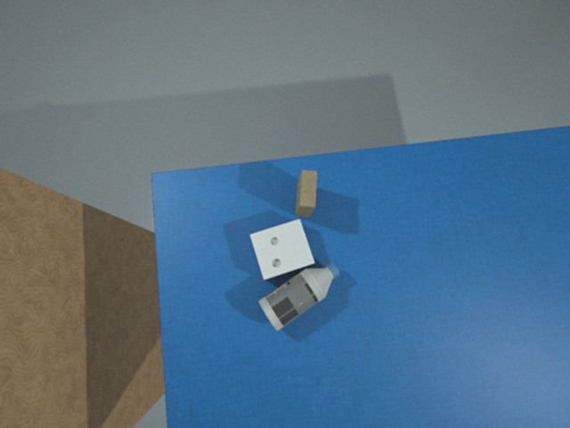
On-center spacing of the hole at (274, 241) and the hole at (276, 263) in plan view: 4.4 cm
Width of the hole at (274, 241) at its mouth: 1.6 cm
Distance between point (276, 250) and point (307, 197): 12.3 cm
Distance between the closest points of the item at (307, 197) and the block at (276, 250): 1.5 cm
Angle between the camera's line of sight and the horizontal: 78 deg
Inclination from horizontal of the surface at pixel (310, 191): 0 deg
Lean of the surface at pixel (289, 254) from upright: 90 deg
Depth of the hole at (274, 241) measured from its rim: 0.7 cm
